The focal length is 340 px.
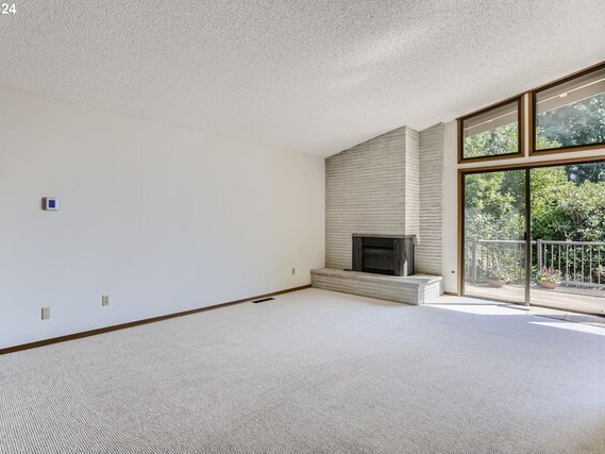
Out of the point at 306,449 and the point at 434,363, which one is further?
the point at 434,363

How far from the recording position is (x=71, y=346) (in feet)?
11.0

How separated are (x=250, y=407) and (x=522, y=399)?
184 centimetres

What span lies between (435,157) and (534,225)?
179 centimetres

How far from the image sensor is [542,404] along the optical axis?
2.23 m

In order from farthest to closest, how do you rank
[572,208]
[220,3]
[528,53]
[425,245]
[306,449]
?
[425,245], [572,208], [528,53], [220,3], [306,449]

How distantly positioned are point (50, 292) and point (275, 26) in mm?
3341

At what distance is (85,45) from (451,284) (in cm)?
556

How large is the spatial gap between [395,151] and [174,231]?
3.66m

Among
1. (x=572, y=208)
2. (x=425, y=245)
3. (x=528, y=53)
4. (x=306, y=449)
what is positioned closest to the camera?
(x=306, y=449)

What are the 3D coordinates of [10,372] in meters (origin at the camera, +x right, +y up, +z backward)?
(-2.34, -1.16, -2.77)

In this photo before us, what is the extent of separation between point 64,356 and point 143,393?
122 cm

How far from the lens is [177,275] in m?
4.48

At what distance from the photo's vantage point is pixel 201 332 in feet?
12.3

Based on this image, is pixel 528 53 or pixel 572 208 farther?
pixel 572 208

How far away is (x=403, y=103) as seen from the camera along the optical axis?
15.3 ft

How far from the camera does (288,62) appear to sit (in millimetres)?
3353

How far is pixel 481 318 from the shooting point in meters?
4.27

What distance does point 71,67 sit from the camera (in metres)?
3.02

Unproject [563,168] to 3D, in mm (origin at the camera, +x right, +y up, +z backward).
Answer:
(3544, 795, -4587)

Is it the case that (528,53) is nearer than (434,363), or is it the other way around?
(434,363)

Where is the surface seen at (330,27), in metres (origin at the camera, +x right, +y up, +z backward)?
(0.24, 1.70, -2.91)

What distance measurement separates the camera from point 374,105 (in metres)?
4.64
